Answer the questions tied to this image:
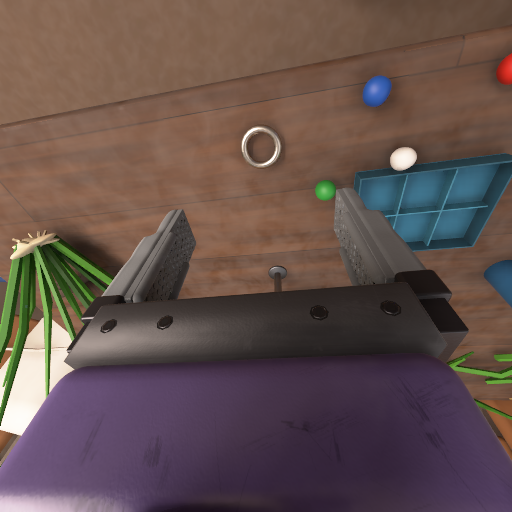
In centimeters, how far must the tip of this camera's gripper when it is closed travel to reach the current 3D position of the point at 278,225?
31.6

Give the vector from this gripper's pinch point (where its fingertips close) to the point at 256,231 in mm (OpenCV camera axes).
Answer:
(-1, -26, 323)

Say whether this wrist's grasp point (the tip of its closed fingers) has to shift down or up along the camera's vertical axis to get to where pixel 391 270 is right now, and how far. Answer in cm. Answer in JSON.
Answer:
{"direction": "down", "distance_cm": 3.0}

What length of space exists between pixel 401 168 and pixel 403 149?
0.03 meters

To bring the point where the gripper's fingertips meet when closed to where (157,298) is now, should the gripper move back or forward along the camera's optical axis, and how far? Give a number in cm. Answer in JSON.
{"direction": "back", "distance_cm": 4.2}

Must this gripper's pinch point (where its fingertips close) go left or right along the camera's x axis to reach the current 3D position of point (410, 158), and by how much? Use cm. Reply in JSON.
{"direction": "right", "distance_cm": 22.3}

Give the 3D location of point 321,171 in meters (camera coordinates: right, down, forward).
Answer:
(0.110, -0.142, 0.389)

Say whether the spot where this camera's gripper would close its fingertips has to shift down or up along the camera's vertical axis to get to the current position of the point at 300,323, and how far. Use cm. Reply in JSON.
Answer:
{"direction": "down", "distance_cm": 4.2}

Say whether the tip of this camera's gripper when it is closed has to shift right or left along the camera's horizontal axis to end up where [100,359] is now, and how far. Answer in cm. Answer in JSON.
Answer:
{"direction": "left", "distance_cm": 4.3}

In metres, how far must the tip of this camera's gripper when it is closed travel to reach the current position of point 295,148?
0.27

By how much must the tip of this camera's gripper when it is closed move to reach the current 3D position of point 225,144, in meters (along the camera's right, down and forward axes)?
(-0.051, -0.154, 0.219)

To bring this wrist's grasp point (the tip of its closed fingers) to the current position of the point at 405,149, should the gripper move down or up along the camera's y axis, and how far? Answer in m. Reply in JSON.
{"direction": "up", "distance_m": 0.132}

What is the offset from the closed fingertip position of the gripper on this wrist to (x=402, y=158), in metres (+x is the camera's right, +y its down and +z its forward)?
(0.213, -0.119, 0.189)

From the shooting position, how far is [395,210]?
410mm

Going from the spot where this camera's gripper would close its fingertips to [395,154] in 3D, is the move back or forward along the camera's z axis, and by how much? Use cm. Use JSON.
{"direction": "forward", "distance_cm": 19.5}

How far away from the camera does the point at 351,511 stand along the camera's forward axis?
3.4 cm

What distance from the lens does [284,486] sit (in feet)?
0.12

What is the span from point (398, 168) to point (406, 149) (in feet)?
0.09

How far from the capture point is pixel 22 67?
3.189ft

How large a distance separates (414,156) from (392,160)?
28 millimetres
